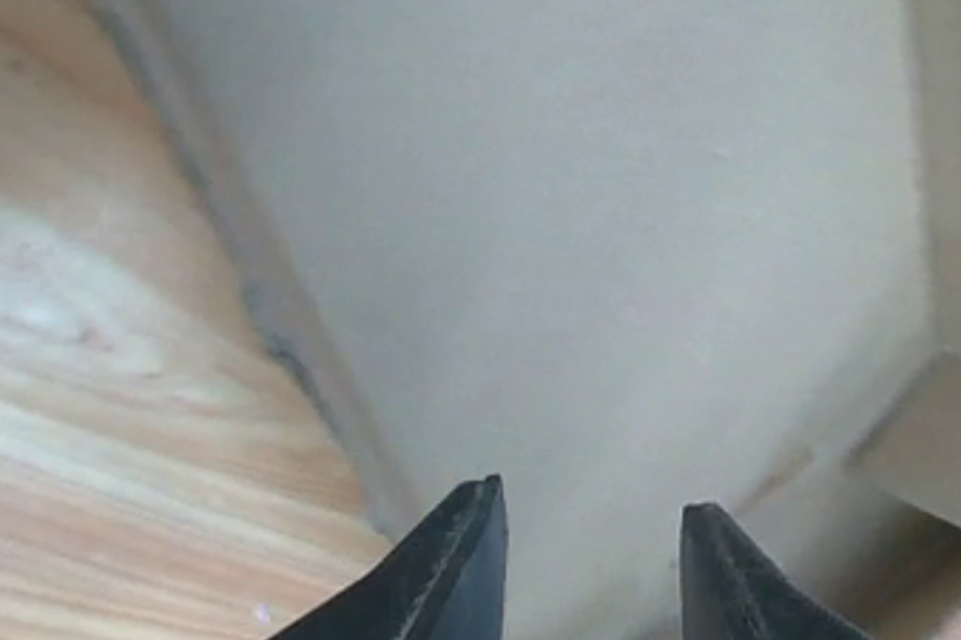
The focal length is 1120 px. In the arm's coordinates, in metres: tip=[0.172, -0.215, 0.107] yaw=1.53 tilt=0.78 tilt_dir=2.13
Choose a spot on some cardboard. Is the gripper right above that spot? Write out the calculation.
Cardboard: at (686, 98)
Where the gripper would land: (278, 297)
Error right in the picture ≈ 0.103 m
Error up in the picture ≈ 0.027 m
Picture right, in the arm's axes = (cos(yaw), sin(yaw)) = (cos(1.53), sin(1.53)) = (0.041, 0.999)
Picture up, in the arm's axes = (-sin(yaw), cos(yaw)) = (-0.999, 0.041)
Move = error right · picture right + error up · picture up = 0.103 · (0.041, 0.999) + 0.027 · (-0.999, 0.041) = (-0.023, 0.104) m
Target = tip + move = (0.172, -0.215) + (-0.023, 0.104) = (0.149, -0.111) m
Length of the move = √((-0.023)² + 0.104²) = 0.107 m
Lined up (within 0.02 m)? 0.107 ≥ 0.02, so no
